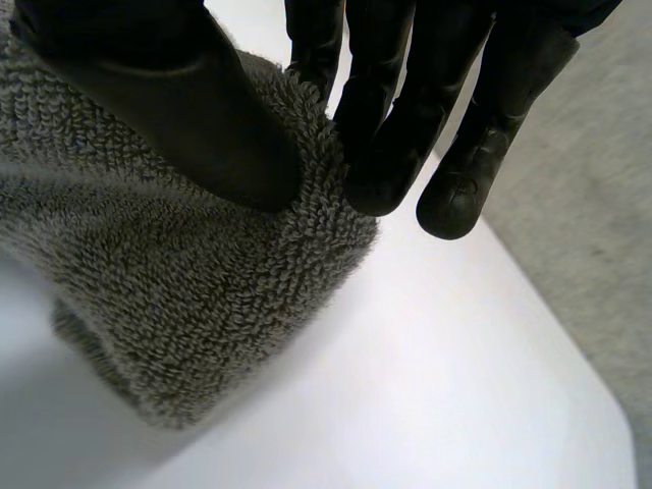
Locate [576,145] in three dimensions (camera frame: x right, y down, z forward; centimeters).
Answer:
(37.3, -14.1, 58.6)

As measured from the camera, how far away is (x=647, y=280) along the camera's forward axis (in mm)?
568

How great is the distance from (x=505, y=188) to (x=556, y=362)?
0.899 feet

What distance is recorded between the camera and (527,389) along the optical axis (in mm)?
429

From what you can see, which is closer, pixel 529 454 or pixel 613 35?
pixel 529 454

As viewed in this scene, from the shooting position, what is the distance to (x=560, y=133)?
59.4 cm

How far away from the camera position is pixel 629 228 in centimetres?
56.9

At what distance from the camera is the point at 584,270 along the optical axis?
0.610m

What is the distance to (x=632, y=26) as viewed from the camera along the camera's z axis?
527 millimetres

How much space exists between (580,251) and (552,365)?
0.195 meters

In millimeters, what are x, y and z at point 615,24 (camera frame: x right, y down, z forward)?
(394, -291, 535)

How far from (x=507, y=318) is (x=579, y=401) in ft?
0.468

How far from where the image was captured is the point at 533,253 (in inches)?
25.46

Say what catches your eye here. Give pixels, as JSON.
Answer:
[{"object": "towel", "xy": [183, 285]}]

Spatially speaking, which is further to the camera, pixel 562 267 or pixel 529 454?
pixel 562 267

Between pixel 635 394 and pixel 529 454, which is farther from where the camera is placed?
pixel 635 394

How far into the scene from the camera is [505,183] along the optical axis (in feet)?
2.131

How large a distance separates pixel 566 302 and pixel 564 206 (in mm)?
153
